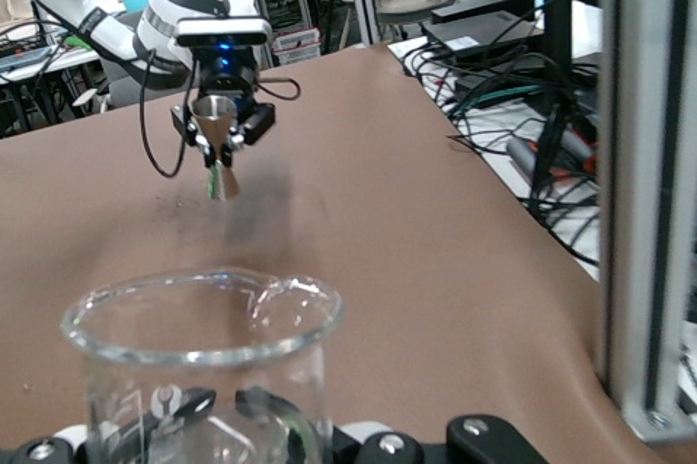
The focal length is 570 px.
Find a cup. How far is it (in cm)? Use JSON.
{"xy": [210, 425], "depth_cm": 10.0}
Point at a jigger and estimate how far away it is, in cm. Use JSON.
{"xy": [213, 109], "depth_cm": 59.8}
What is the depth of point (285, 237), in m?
0.752
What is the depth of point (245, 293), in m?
0.156
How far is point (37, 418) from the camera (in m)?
0.571
